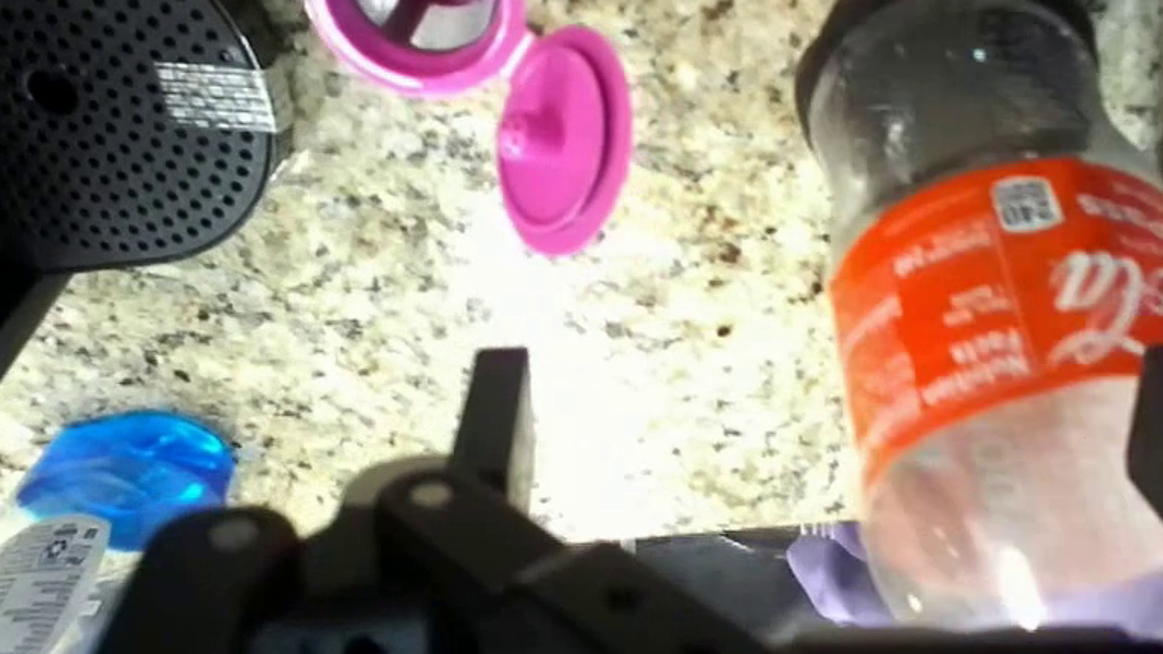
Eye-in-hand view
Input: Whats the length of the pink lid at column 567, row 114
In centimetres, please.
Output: 5.1 centimetres
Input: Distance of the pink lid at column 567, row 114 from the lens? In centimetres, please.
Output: 24.7 centimetres
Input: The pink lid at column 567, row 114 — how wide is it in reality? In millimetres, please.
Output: 30 millimetres
